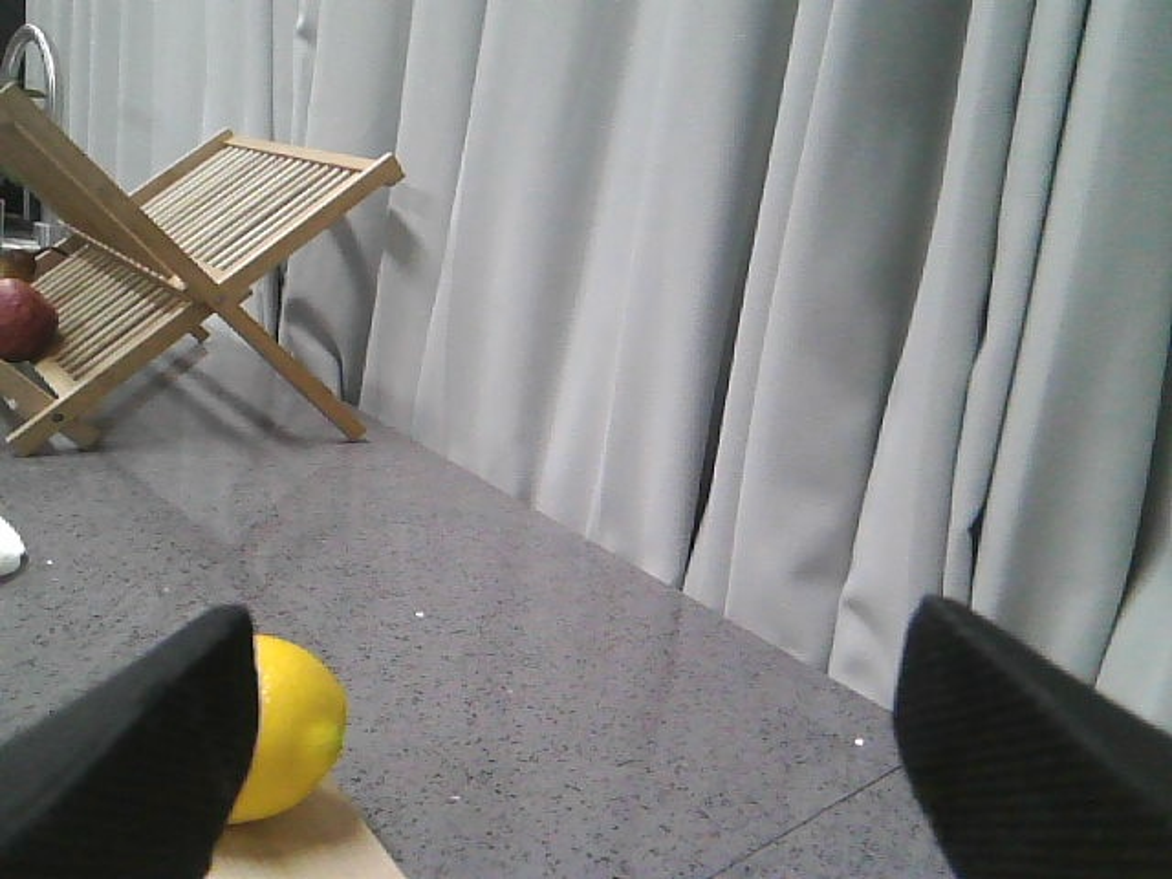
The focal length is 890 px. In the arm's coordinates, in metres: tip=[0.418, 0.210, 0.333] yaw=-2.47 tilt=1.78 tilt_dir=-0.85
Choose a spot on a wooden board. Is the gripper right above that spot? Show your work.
Wooden board: at (319, 841)
Where the gripper would land: below the image
Gap right in the image ≈ -0.074 m
Gap up in the image ≈ 0.195 m
Image right, in the arm's axes = (cos(yaw), sin(yaw)) = (cos(-2.47), sin(-2.47)) = (-0.783, -0.622)
Image up, in the arm's axes = (-sin(yaw), cos(yaw)) = (0.622, -0.783)
Move = gap right * image right + gap up * image up = -0.074 * (-0.783, -0.622) + 0.195 * (0.622, -0.783) = (0.179, -0.107) m
Target = tip + move = (0.418, 0.210) + (0.179, -0.107) = (0.597, 0.103) m
Distance to move = sqrt(0.179^2 + (-0.107)^2) = 0.209 m
Lined up (within 0.02 m)? 0.209 >= 0.02, so no
